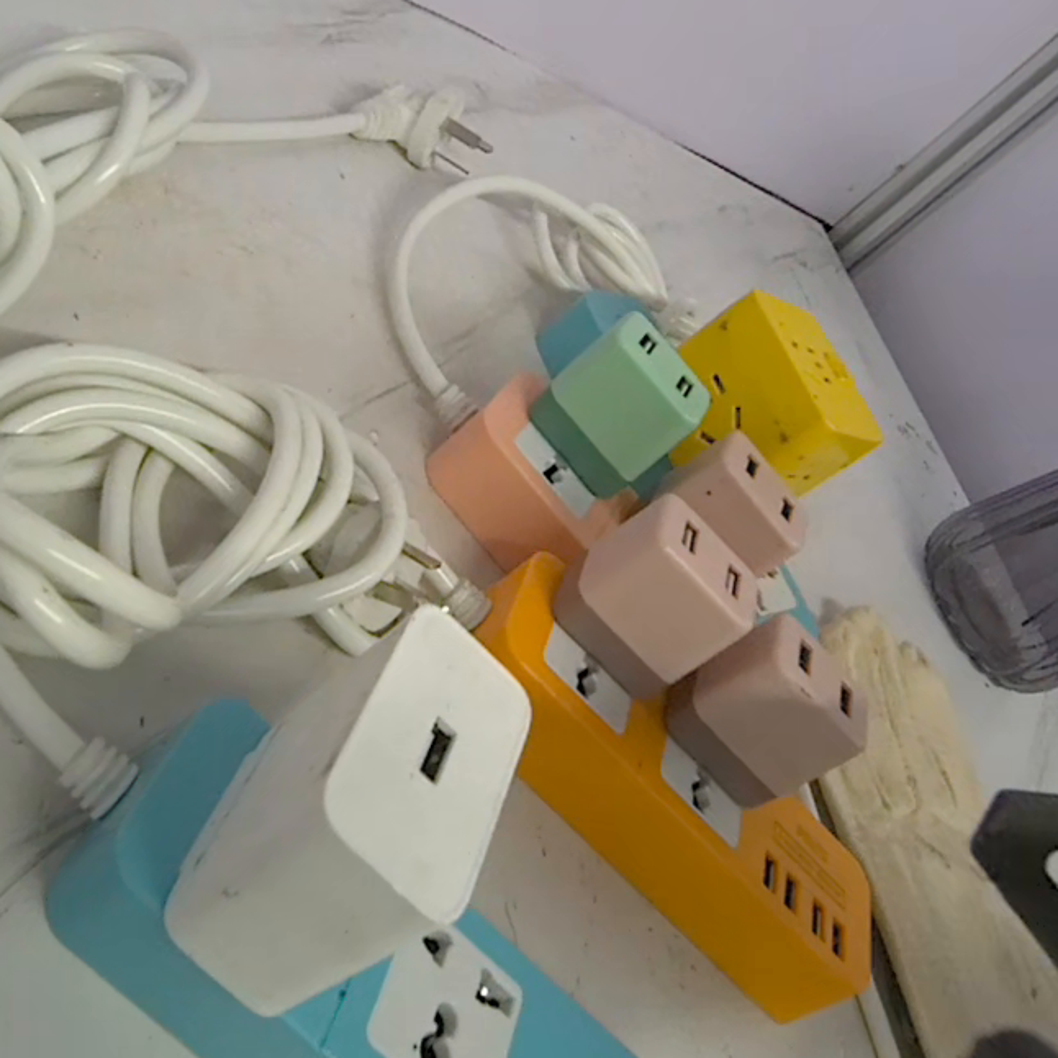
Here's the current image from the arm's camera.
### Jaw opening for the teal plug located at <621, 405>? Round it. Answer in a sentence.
The teal plug located at <621, 405> has a width of 0.05 m.

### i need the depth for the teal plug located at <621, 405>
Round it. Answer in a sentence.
The depth at the teal plug located at <621, 405> is 0.36 m.

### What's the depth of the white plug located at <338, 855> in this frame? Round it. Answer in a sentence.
The range from the camera to the white plug located at <338, 855> is 0.18 m.

